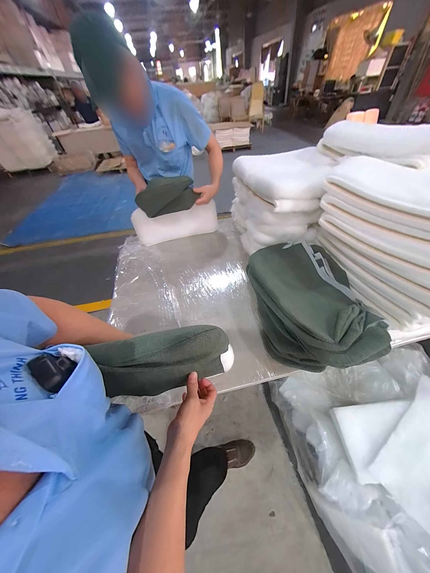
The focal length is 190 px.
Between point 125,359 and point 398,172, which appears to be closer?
point 125,359

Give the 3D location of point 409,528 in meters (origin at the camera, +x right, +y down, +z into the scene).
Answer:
(0.725, 0.901, 0.695)

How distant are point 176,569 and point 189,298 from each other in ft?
2.263

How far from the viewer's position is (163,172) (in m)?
0.994

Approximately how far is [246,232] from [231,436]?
3.872 feet

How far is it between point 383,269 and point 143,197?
37.32 inches

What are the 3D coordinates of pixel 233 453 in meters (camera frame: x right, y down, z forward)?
(0.095, 0.871, 0.977)

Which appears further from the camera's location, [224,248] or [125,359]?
[224,248]

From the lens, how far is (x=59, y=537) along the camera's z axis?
156 mm

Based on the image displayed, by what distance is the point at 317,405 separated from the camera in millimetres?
1028

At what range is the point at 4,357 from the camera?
0.688 ft

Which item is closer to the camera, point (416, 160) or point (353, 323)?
point (353, 323)

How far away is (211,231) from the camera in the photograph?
1184 millimetres

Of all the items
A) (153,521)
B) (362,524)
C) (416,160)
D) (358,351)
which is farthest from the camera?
(362,524)

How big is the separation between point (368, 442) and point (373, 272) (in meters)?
0.768

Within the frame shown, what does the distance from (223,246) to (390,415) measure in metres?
1.113

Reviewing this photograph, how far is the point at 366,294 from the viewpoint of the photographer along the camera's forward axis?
65.8cm

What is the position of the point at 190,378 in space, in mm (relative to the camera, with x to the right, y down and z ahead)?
(-58, 221, 447)

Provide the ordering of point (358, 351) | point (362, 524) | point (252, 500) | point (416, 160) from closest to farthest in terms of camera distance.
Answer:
point (358, 351) → point (416, 160) → point (362, 524) → point (252, 500)

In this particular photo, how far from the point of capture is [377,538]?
28.16 inches

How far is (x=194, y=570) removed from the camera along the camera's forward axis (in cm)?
79.7

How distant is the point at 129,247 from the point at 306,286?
38.25 inches

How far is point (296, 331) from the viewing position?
1.791ft
